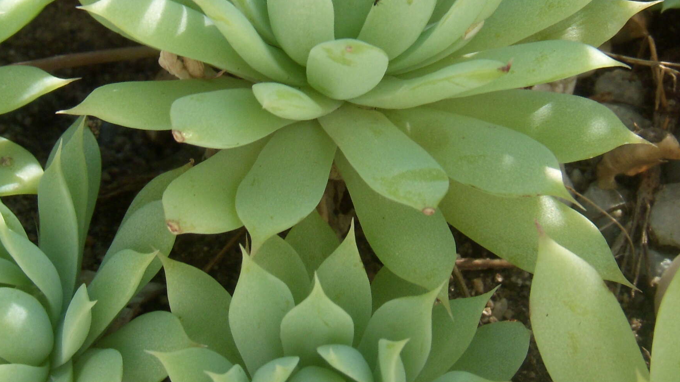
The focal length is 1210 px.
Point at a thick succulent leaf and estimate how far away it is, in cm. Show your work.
Location: (549, 120)
Edge pixels: (449, 99), (638, 139)
Span in pixels = sqrt((638 - 449)**2 + (139 - 99)**2) = 193 px
True span ~ 3.8 cm
Depth = focal length * true span / span in pixels = 1210 * 3.8 / 193 = 23.8 cm
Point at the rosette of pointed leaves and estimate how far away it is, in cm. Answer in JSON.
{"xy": [364, 51], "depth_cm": 21.8}
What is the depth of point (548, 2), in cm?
24.3
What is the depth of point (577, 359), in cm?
22.0
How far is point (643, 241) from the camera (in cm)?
28.3
